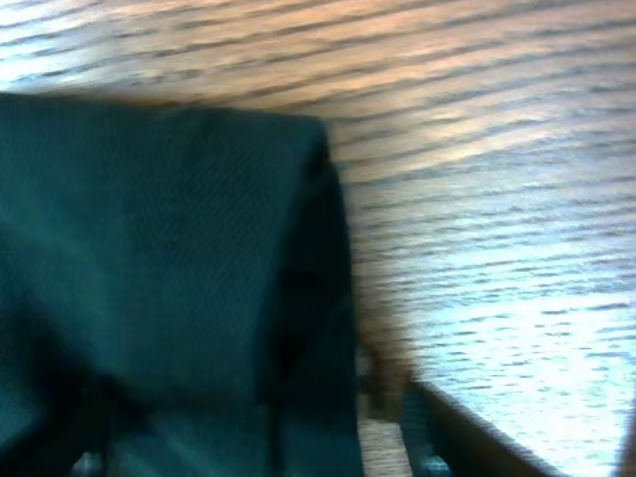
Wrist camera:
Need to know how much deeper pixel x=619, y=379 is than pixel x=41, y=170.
2.9 cm
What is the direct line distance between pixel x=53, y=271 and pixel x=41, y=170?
2.0 cm
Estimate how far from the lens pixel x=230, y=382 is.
8.5 cm
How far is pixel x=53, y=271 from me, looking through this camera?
8.1 cm
